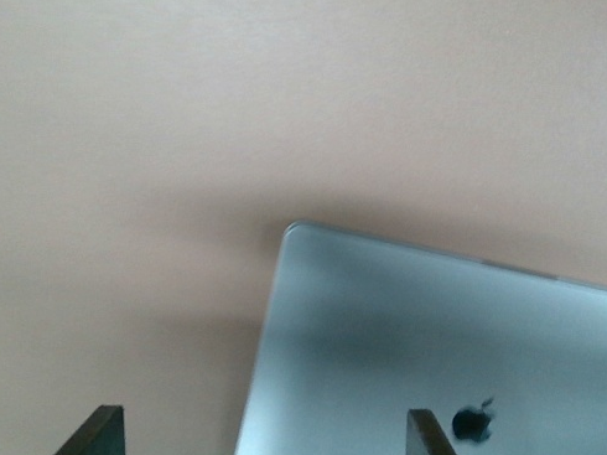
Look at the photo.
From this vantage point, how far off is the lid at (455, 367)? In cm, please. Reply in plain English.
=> The camera sees the lid at (455, 367) at a depth of 32.0 cm.
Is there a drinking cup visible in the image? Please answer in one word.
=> No
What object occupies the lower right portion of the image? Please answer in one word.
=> Laptop
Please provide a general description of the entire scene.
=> A metallic grey-blue laptop bearing a dark apple-shaped logo lies on a plain, pale beige surface, with only part of it in view. Soft shadows fall on the surface around it. Two dark gripper fingers are visible along the bottom edge of the image.
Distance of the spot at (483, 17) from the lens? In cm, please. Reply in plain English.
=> In camera coordinates, the spot at (483, 17) has a depth of 27.8 cm.
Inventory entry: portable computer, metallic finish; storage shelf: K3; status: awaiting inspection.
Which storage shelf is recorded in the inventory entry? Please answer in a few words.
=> Shelf K3
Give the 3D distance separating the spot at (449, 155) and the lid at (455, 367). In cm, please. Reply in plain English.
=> The 3D distance between the spot at (449, 155) and the lid at (455, 367) comes to 14.1 cm.
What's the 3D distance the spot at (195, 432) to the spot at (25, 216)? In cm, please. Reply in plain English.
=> The estimated distance from the spot at (25, 216) to the spot at (195, 432) is 18.2 cm.
